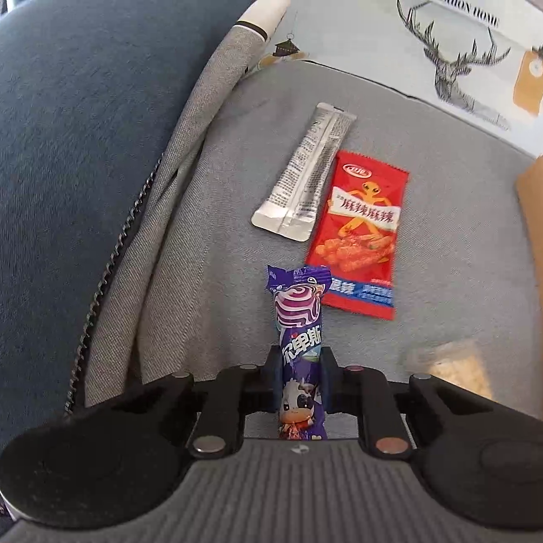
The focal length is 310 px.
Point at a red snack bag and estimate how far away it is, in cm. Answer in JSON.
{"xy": [356, 234], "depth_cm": 21.1}
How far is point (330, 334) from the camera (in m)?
0.189
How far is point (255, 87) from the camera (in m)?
0.266
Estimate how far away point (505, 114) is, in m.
0.349
